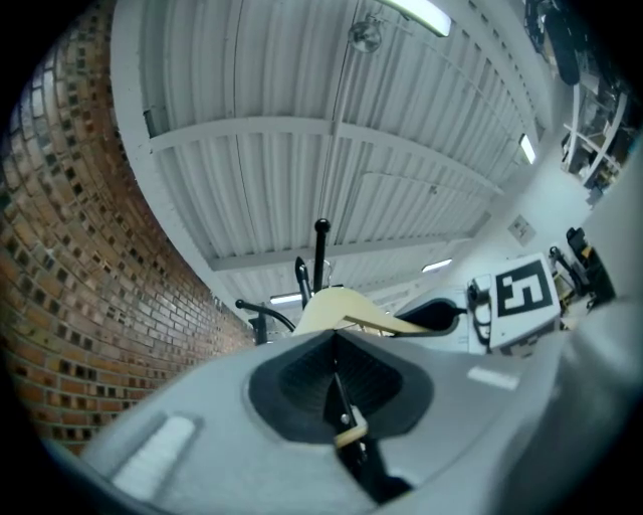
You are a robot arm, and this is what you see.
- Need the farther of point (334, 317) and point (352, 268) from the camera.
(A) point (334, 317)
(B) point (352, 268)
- (B)
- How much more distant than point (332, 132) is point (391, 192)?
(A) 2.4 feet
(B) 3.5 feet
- (A)
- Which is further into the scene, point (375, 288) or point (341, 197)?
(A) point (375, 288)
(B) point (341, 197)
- (A)
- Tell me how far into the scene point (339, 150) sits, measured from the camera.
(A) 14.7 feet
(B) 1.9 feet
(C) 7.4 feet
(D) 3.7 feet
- (D)
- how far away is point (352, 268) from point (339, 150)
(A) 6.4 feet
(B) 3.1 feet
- (A)
